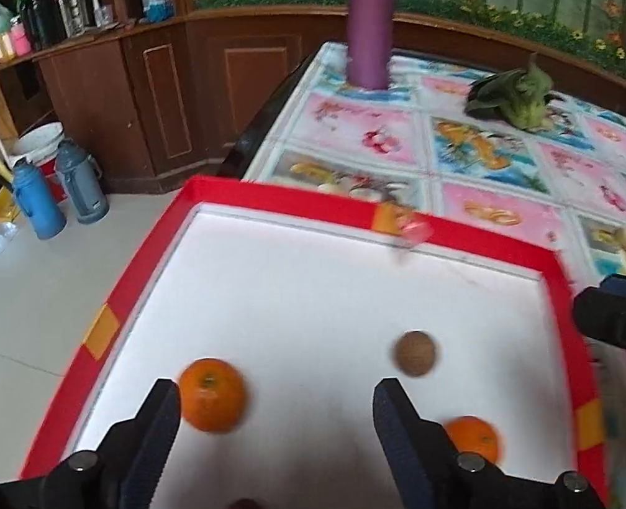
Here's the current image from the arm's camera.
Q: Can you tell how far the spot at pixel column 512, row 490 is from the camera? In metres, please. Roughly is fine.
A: I'd estimate 0.07 m.
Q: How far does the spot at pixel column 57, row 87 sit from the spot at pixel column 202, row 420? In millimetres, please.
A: Around 1579 mm, point to point.
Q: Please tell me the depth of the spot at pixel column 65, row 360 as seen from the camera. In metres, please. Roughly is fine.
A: It's 0.96 m away.
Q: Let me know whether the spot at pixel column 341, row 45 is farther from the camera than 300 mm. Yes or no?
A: yes
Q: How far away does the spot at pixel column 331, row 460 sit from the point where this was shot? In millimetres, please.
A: It's 150 mm away.
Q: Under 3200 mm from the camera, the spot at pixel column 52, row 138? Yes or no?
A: yes
